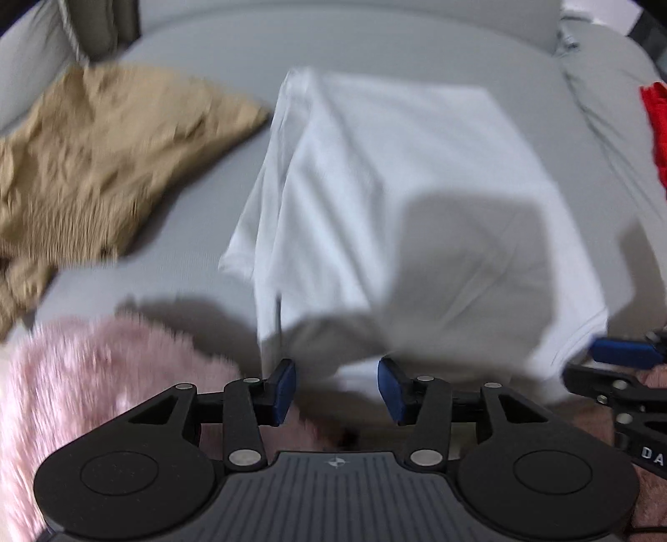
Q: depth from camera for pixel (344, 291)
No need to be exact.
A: 16cm
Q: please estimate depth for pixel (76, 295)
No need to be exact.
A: 17cm
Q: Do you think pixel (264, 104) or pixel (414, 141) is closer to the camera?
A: pixel (414, 141)
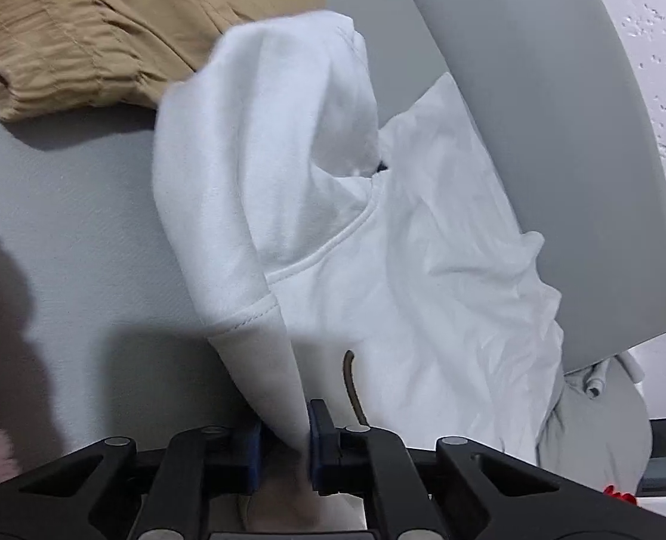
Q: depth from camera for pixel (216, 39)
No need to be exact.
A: 16cm
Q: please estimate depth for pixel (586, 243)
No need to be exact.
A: 59cm
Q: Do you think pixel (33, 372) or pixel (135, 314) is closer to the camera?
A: pixel (33, 372)
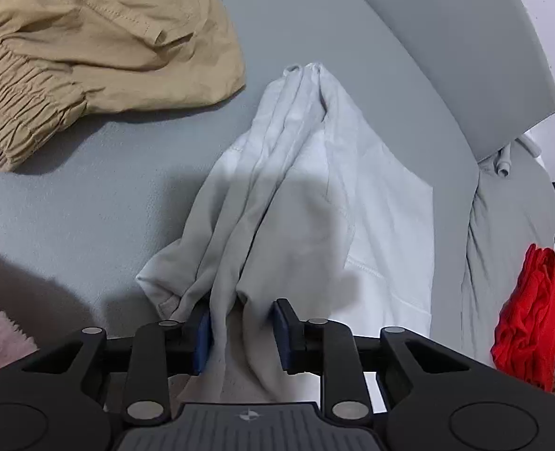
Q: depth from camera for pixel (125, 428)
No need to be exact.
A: 5cm
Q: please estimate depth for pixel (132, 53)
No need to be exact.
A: 16cm
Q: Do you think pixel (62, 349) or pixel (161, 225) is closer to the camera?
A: pixel (62, 349)
